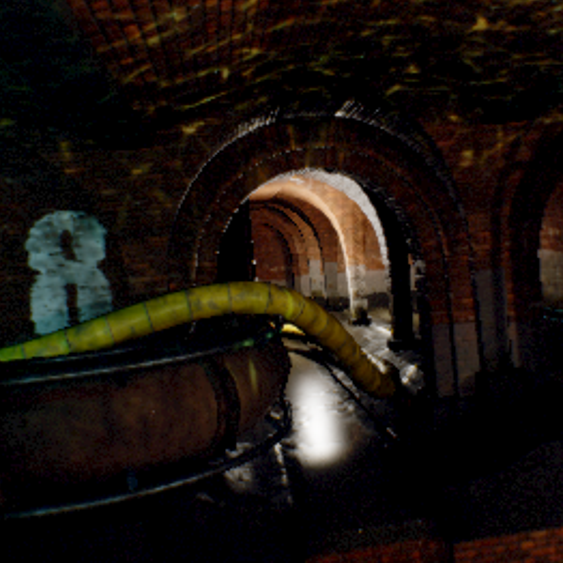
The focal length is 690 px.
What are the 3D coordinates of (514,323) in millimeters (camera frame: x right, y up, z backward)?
(3582, -611, -10382)

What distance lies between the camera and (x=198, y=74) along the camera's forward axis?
6505mm

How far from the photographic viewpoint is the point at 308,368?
56.4 ft

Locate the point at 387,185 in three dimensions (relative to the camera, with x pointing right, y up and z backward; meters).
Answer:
(1.64, 1.47, -10.25)

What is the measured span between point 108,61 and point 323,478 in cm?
618

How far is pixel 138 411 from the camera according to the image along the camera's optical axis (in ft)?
19.8

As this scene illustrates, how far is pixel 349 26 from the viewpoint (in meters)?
5.95

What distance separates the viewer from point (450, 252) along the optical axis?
10.2 m

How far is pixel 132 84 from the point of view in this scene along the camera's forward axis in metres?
6.18

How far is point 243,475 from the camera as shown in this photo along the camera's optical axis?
9.06m

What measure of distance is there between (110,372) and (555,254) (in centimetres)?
1492

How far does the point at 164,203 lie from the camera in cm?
946

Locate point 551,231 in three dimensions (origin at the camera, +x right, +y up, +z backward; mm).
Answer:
(7199, 1379, -17865)

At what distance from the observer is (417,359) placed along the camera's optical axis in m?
14.3

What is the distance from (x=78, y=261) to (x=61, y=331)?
198cm
